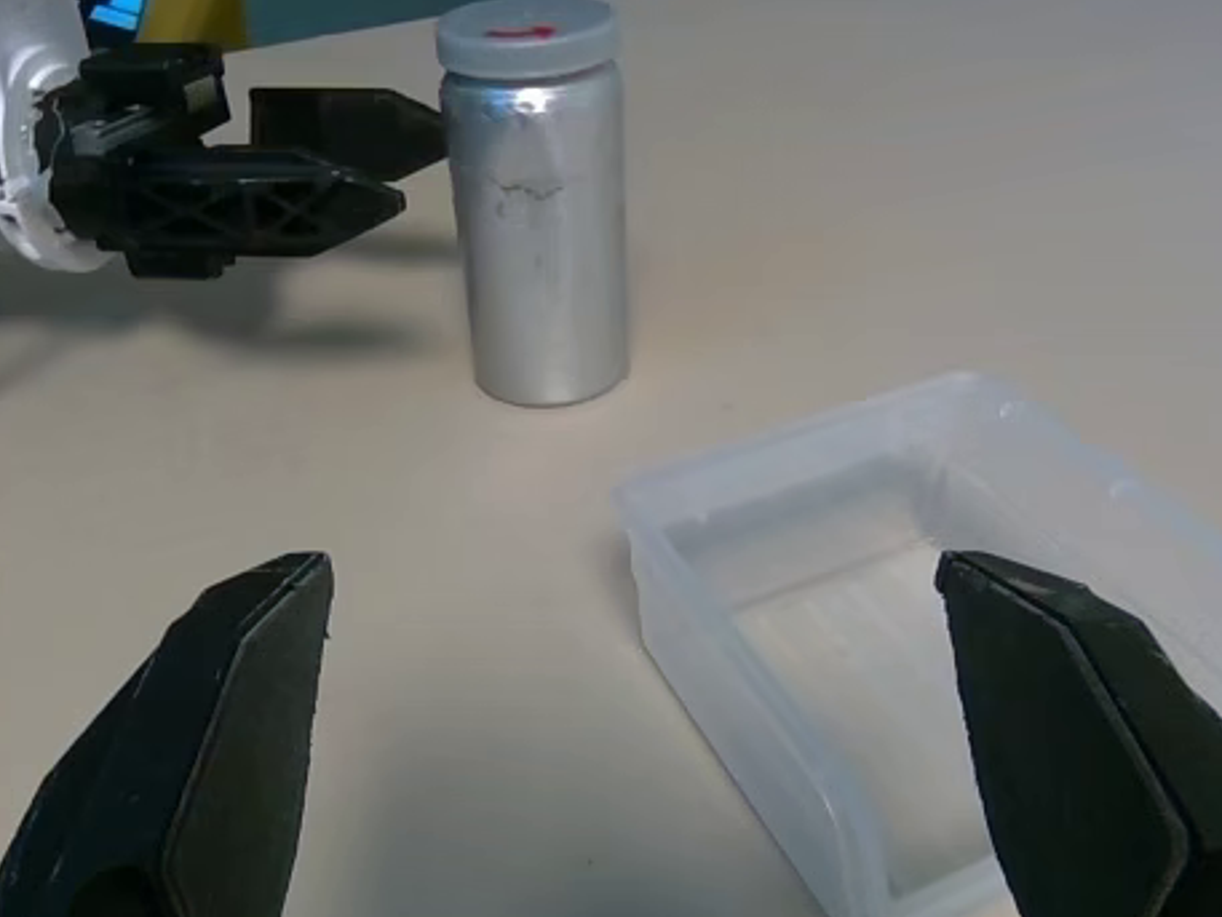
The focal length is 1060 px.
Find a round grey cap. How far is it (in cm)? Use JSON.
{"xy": [522, 36], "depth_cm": 28.6}
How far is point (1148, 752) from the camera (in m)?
0.085
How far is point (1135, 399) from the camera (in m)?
0.327
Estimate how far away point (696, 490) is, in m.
0.250
